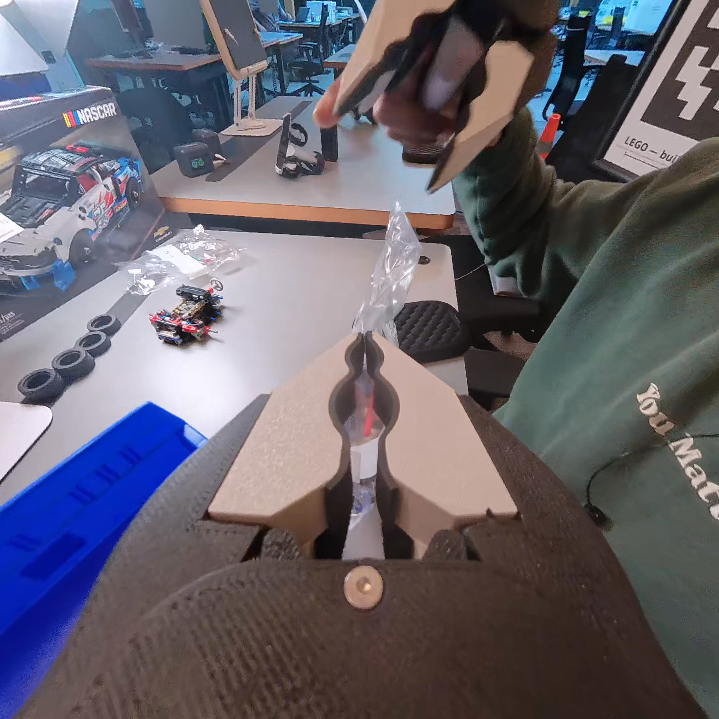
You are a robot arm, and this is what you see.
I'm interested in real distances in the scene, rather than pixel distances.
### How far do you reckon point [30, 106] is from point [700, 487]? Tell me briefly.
That's roughly 881 mm.

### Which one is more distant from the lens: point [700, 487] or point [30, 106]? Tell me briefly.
I think point [30, 106].

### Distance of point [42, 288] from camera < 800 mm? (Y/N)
Y

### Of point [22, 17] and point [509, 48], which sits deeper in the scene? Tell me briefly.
Point [22, 17] is the farther one.

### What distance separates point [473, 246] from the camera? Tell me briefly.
The depth is 1254 mm.

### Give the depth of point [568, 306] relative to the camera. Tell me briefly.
350 mm or so.

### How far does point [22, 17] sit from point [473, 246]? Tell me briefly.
approx 1204 mm

